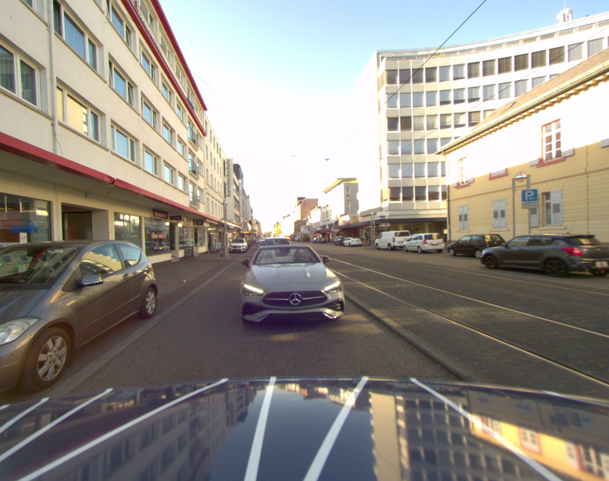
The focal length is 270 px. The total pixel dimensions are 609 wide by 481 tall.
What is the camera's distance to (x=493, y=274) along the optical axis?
11.9 m

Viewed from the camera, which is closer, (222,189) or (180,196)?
(180,196)

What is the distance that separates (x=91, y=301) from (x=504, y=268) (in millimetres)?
13781

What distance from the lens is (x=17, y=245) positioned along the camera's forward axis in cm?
632

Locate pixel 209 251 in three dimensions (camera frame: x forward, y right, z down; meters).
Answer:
(28.86, -10.63, 1.24)

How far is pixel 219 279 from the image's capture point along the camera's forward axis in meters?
11.3

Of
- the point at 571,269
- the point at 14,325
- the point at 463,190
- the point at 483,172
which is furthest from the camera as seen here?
the point at 463,190

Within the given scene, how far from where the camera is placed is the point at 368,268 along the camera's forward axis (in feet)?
43.5

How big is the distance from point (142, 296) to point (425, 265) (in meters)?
13.1

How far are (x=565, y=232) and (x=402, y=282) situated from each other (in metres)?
13.5

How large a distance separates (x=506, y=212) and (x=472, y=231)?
3.46 metres

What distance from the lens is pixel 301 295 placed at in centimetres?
432

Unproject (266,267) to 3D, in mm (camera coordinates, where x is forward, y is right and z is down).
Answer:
(6898, -1024, 683)

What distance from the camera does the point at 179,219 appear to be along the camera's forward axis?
17372 millimetres

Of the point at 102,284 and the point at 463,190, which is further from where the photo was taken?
the point at 463,190

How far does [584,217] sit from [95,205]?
2332 cm

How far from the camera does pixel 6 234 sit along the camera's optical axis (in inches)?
238

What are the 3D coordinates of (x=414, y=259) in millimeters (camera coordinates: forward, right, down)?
(19257, 7176, 1237)

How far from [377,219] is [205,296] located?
32.8 meters

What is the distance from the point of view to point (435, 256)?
2116 centimetres

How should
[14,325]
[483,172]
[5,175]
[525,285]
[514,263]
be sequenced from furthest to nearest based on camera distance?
[483,172]
[514,263]
[525,285]
[5,175]
[14,325]

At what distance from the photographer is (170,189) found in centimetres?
1756

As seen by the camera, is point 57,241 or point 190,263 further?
point 190,263
